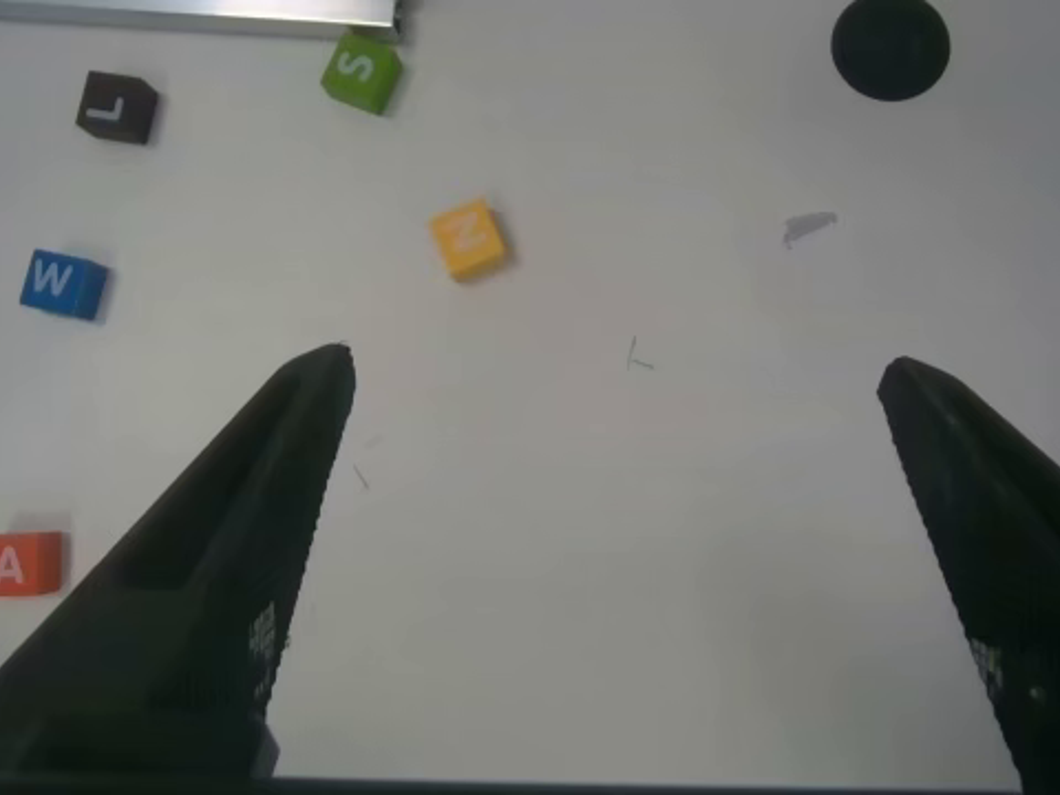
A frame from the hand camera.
Query: How much is the width of the block seen at <361, 73>? [cm]
Result: Best guess: 3.3 cm.
Query: Does the yellow tile seen at <464, 228> measure less than 1.3 cm from side to side? Yes or no?
Result: No
